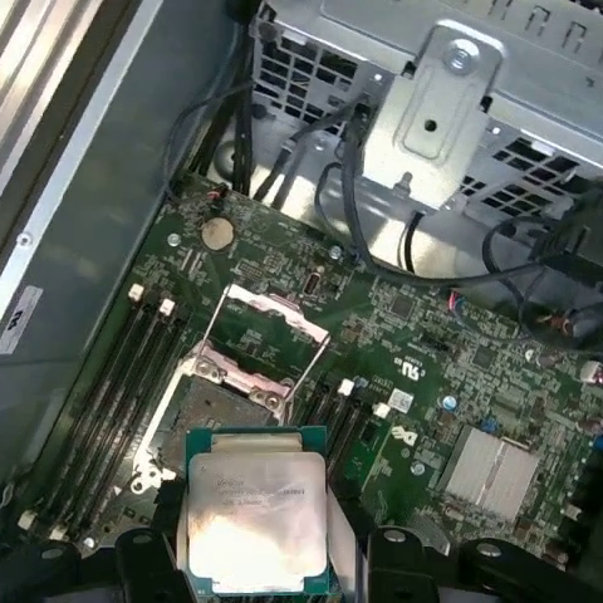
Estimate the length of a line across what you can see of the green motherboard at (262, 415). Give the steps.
Physical span ~ 29.9 cm
Opposite edges: (96, 338), (546, 549)
Apparent span = sqrt((546 - 96)**2 + (549 - 338)**2) = 497 px
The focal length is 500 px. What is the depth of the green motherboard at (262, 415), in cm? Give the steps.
Distance = focal length * physical span / apparent span = 500 * 29.9 / 497 = 30.1 cm
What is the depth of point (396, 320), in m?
0.307
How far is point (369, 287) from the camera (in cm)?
30.9
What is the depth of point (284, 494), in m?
0.153
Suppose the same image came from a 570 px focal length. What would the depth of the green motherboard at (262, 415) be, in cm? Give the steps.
Distance = focal length * physical span / apparent span = 570 * 29.9 / 497 = 34.3 cm
